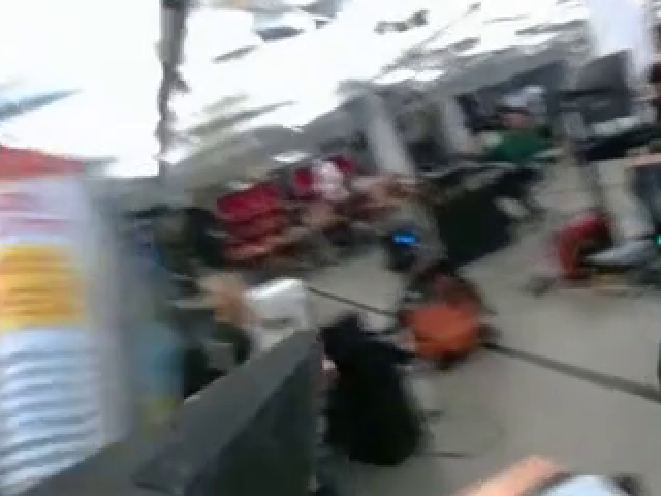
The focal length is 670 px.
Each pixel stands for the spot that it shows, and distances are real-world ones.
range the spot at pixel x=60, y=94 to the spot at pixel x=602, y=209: 12.9 feet
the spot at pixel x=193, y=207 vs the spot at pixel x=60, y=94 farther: the spot at pixel x=193, y=207
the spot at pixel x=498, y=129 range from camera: 18.5 feet
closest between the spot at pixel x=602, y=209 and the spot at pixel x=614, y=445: the spot at pixel x=614, y=445
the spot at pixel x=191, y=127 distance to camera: 18.8 feet
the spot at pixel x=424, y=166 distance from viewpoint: 19.0 feet
